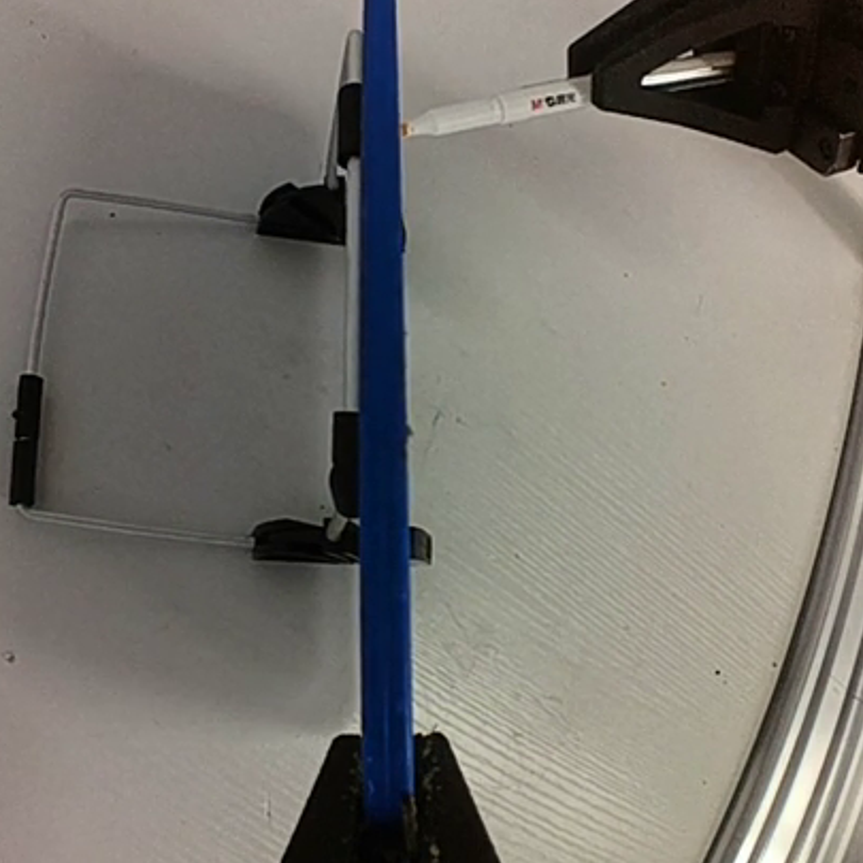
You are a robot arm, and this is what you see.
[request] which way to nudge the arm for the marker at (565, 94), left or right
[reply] Right.
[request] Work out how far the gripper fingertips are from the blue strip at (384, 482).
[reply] 1.6 in.
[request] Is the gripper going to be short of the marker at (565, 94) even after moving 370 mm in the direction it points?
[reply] No.
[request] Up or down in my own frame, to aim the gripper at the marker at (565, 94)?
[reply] Up.
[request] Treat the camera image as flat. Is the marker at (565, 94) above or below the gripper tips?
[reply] Above.
